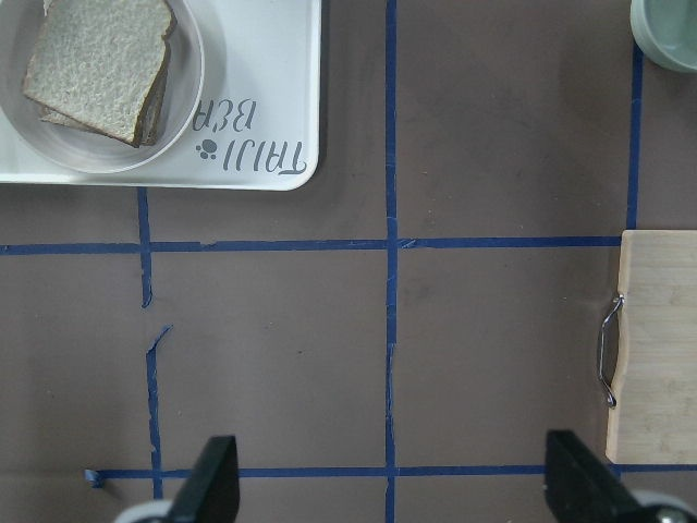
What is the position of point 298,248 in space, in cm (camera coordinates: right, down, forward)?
(-5.1, -1.2, 49.8)

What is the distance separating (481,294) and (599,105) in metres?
0.212

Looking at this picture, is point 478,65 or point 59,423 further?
point 59,423

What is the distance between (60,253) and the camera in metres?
0.498

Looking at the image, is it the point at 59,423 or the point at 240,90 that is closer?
the point at 240,90

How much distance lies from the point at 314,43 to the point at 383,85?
75 millimetres

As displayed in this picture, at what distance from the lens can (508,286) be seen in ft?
1.649

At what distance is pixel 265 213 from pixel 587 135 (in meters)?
0.319

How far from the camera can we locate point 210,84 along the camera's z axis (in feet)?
1.578

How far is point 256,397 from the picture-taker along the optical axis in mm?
514

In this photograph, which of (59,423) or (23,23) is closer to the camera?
(23,23)

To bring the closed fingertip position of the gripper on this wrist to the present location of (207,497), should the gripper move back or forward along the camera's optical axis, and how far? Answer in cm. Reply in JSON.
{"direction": "back", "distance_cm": 4.5}

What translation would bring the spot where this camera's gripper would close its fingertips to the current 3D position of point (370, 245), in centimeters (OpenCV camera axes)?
(0.8, -7.3, 33.8)

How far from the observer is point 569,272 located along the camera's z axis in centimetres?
50.1

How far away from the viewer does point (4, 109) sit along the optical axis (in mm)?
472

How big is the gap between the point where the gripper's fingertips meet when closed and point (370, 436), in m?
0.381

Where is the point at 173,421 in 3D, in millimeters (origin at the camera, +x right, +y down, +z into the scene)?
(-180, 163, 516)

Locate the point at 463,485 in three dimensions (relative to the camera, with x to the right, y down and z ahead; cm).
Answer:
(11.7, 23.3, 52.6)

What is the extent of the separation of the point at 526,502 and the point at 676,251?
296 mm

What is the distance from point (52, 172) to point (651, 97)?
1.905 ft

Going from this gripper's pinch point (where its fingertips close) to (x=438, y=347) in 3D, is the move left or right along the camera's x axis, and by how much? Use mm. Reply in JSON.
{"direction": "right", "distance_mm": 76}

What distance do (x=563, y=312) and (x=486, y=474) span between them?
18.6cm

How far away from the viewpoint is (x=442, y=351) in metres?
0.510

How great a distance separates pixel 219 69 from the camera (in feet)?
1.571

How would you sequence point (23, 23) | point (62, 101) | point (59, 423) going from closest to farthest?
point (62, 101) → point (23, 23) → point (59, 423)

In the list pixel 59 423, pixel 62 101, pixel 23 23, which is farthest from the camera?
pixel 59 423

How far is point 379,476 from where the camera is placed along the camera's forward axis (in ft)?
1.725
